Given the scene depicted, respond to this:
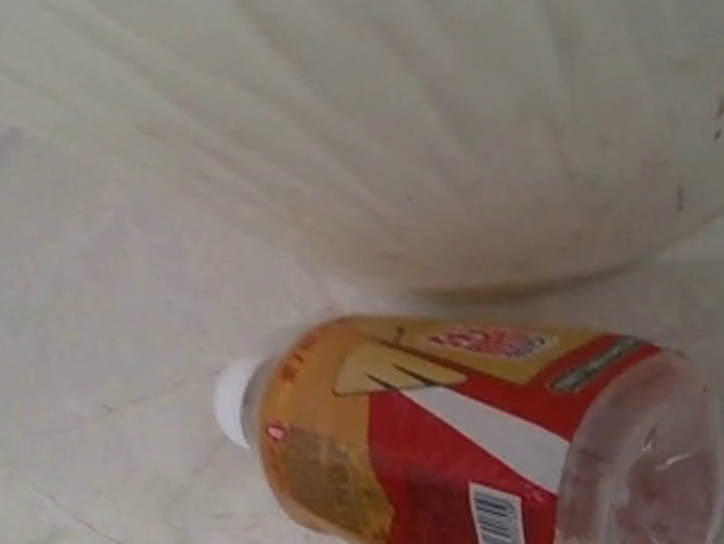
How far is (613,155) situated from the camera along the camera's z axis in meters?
0.174

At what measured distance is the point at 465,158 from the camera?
0.529ft

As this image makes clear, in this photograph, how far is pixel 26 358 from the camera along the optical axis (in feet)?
1.141

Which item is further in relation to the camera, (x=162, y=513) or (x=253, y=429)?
(x=162, y=513)

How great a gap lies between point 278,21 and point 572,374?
89 mm

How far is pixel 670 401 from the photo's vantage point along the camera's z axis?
0.173 metres

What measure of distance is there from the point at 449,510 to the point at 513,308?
0.088 m

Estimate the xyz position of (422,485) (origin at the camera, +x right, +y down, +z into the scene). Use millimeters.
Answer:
(12, 42, 173)

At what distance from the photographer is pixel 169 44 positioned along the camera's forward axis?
0.390 ft

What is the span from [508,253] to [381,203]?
0.146 ft

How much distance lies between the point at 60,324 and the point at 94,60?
0.790 ft

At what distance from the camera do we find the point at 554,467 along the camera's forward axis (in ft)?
0.499

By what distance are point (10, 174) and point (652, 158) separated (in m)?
0.297

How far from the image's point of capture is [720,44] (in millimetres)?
157

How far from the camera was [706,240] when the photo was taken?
0.733ft

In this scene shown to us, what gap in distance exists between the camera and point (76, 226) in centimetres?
35.6

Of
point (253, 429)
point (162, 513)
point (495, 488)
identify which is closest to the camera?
point (495, 488)

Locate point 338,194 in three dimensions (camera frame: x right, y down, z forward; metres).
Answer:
(-0.005, -0.014, 0.172)

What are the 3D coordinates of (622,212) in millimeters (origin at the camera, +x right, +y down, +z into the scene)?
(57, -13, 199)

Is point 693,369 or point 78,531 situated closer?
point 693,369

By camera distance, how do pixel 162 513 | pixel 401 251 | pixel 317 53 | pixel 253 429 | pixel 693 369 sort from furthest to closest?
1. pixel 162 513
2. pixel 253 429
3. pixel 401 251
4. pixel 693 369
5. pixel 317 53

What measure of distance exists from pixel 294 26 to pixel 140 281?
224 mm
